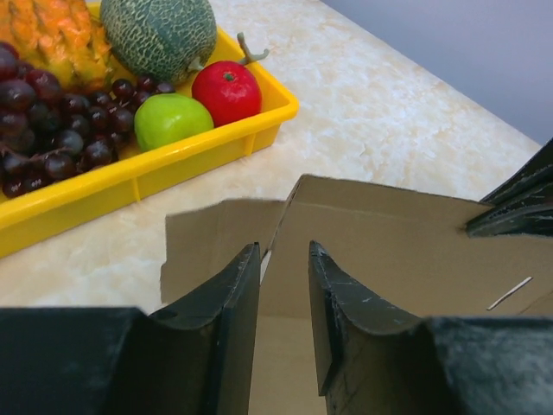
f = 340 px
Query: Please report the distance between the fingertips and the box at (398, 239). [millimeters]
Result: about 82 mm
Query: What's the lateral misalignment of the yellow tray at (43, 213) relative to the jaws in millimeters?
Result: 175 mm left
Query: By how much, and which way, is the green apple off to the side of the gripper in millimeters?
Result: 102 mm left
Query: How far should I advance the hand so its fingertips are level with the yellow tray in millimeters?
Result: about 70 mm
